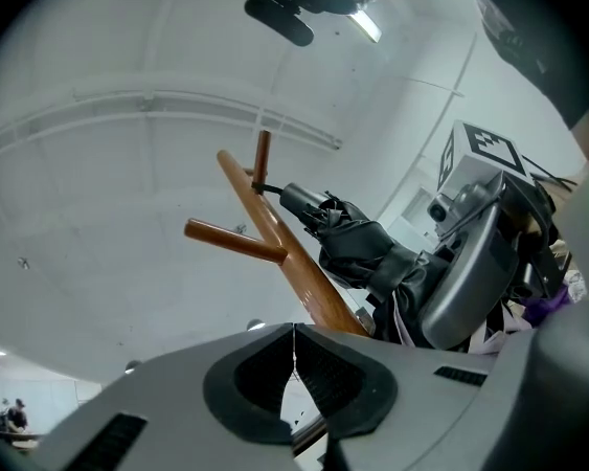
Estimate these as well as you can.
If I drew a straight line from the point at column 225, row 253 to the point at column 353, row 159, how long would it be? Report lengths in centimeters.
Looks like 300.9 cm.
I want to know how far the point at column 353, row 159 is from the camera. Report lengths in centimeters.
276.4 cm or so.
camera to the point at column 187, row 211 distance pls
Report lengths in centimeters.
Looks like 198.2 cm.
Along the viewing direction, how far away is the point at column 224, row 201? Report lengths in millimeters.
Maybe 2235 mm.
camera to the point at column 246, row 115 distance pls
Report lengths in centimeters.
It's about 160.6 cm away.
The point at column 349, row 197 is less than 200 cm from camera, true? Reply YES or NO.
NO
